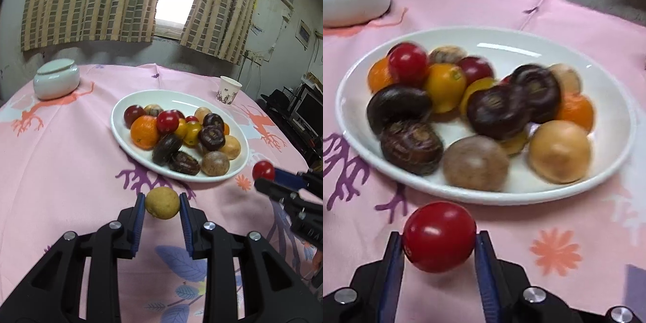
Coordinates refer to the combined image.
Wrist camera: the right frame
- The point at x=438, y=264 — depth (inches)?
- 5 inches
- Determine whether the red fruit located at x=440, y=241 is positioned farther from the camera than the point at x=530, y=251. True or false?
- false
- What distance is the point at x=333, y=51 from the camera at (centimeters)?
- 33 centimeters
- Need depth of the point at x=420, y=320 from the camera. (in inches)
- 5 inches
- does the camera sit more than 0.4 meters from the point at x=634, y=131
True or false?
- false
